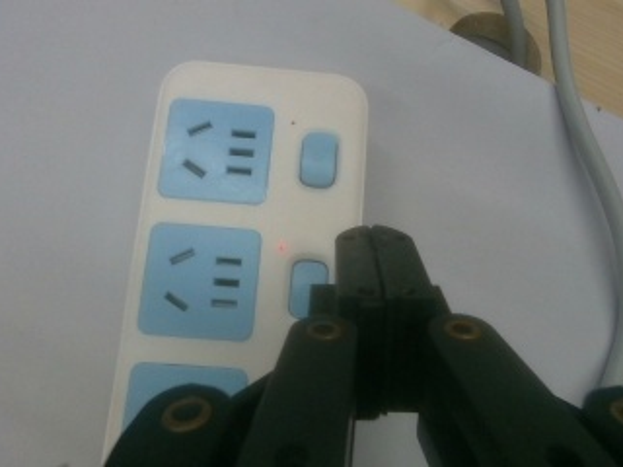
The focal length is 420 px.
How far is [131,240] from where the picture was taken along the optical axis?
0.163 meters

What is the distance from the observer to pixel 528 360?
0.157 m

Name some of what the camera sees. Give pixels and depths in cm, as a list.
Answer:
- small red light (281, 246): 13.4 cm

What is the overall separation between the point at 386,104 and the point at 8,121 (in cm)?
15.0

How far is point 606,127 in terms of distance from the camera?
0.176m

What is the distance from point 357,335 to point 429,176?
114mm

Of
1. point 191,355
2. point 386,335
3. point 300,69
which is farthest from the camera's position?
point 300,69

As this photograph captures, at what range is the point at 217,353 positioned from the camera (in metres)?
0.127

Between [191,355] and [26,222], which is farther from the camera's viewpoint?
[26,222]

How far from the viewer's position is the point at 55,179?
0.166 meters

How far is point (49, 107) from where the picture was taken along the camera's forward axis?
6.75 inches

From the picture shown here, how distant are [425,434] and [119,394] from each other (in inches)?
3.61

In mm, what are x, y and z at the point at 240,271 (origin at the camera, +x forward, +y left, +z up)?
(132, 22, -12)

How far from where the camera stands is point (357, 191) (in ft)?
0.454

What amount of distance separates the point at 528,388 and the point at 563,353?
0.410 feet

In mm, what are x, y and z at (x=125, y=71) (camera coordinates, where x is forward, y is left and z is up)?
(175, 75, 66)

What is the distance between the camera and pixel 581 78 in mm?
203

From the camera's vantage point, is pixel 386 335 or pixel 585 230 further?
pixel 585 230
